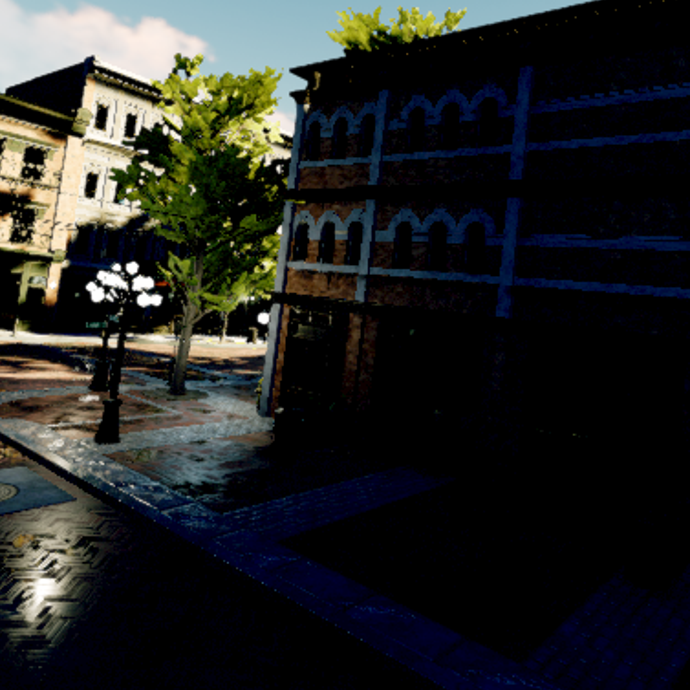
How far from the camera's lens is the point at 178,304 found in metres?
37.2

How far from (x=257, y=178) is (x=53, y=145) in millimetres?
17684

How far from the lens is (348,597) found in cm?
745

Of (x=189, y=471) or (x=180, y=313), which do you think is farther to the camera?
(x=180, y=313)

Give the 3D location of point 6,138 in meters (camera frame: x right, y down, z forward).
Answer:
(-15.82, -9.89, 28.36)

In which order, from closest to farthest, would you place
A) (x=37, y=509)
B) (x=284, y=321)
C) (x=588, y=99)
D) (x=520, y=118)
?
(x=37, y=509)
(x=588, y=99)
(x=520, y=118)
(x=284, y=321)

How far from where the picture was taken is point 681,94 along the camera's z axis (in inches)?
369

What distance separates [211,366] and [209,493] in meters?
16.0

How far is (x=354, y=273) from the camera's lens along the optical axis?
14.7 m

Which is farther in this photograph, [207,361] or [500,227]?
[207,361]

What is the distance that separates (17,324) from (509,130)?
26909mm

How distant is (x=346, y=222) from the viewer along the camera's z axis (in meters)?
14.9

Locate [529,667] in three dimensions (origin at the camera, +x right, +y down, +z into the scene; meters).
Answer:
(1.90, 3.19, 6.29)

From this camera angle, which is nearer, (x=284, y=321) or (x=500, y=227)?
(x=500, y=227)

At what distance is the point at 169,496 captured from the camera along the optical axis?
10.3m

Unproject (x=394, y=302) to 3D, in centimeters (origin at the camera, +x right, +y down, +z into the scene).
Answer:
(120, -104, 1382)

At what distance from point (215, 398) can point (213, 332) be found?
19.8 m

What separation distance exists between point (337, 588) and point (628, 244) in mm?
7460

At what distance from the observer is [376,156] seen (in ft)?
46.0

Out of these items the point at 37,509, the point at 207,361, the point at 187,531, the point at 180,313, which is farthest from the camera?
the point at 180,313

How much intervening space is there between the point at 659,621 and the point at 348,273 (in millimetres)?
9846

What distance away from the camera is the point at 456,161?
1262cm

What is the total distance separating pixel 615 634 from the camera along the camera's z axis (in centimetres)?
698
